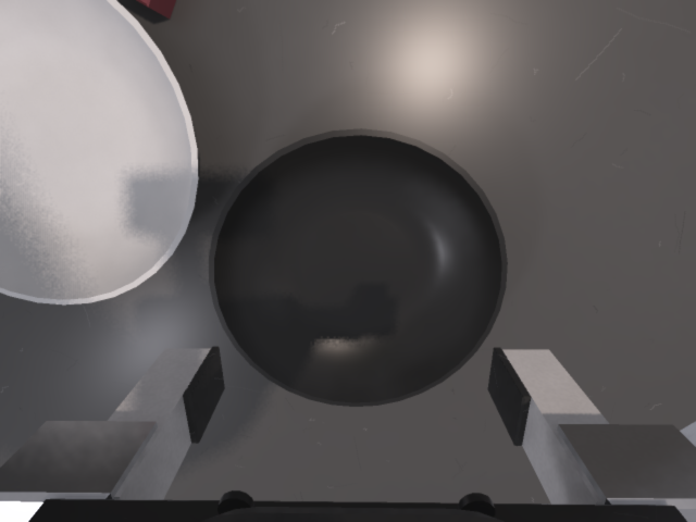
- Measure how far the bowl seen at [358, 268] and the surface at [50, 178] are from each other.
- Approx. 18.6 centimeters.
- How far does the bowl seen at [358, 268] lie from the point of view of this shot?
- Approx. 24.8 centimeters.
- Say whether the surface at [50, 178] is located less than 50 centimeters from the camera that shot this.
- Yep.
